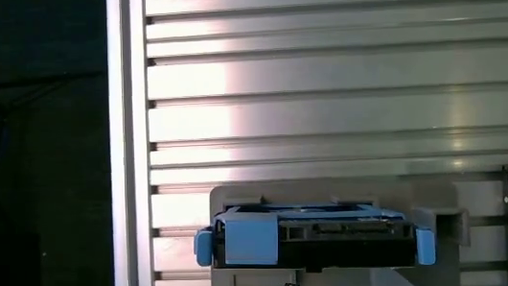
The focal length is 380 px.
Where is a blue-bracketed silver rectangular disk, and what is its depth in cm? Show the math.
Location: (310, 229)
Edge pixels: (195, 236), (434, 238)
Span in pixels = √((434 − 195)² + (238 − 236)²) = 239 px
Real span ≈ 11.3 cm
Depth = focal length × real span ÷ span in pixels = 380 × 11.3 ÷ 239 = 18.0 cm
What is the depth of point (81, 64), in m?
1.179
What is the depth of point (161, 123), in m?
0.355
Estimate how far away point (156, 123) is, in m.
0.355
